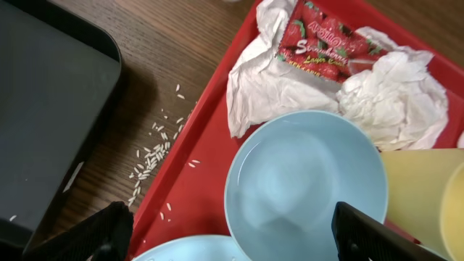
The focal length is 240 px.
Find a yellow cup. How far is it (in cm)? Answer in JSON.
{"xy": [424, 170], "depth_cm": 15.2}
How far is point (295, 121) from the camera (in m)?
0.178
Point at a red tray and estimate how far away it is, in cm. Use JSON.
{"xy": [187, 187], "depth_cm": 19.7}
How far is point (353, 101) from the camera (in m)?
0.190
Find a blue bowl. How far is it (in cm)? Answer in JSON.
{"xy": [307, 166], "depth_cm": 20.8}
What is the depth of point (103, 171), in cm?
19.1
